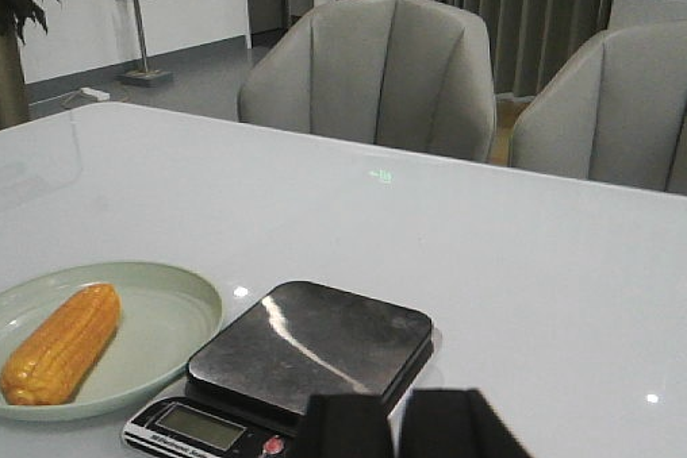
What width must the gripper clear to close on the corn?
45 mm
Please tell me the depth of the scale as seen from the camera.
414 mm
